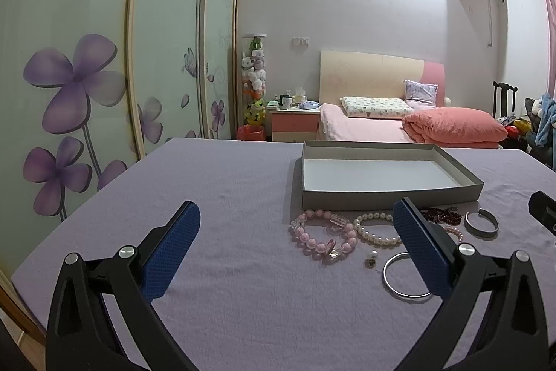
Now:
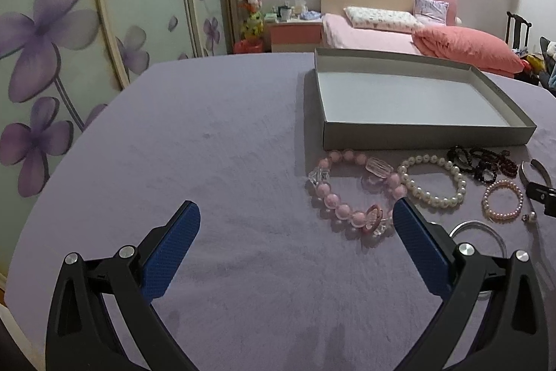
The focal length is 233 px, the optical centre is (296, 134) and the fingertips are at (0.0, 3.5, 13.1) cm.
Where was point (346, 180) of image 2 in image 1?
[316, 227]
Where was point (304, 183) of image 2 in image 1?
[288, 228]
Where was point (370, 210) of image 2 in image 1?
[329, 243]
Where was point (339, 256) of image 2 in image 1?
[306, 269]
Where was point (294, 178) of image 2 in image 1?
[281, 225]
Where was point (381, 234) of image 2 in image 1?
[335, 257]
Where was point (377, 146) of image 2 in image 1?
[342, 208]
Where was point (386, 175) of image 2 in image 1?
[343, 225]
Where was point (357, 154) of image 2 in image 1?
[325, 212]
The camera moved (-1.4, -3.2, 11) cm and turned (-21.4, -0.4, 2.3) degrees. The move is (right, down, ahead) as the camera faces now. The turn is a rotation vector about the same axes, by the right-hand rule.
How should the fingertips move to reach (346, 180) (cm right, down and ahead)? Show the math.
In image 1: (316, 227)
Lens distortion: too large to triangulate
Depth by eye ≈ 19.7 cm
Right of the camera = (x - centre x) · depth / focal length = (346 - 296) · 19.7 / 233 = 4.2 cm
Down from the camera = (y - centre y) · depth / focal length = (180 - 134) · 19.7 / 233 = 3.9 cm
Offset = (right, down, depth) - fingertips = (4.2, 3.9, 19.7) - (0.0, 3.5, 13.1) = (4.2, 0.4, 6.6) cm
Between the fingers? no
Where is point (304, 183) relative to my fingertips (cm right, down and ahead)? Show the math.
In image 1: (288, 228)
Lens distortion: too large to triangulate
Depth by eye ≈ 19.6 cm
Right of the camera = (x - centre x) · depth / focal length = (304 - 296) · 19.6 / 233 = 0.7 cm
Down from the camera = (y - centre y) · depth / focal length = (183 - 134) · 19.6 / 233 = 4.1 cm
Offset = (right, down, depth) - fingertips = (0.7, 4.1, 19.6) - (0.0, 3.5, 13.1) = (0.7, 0.6, 6.5) cm
Between the fingers? no
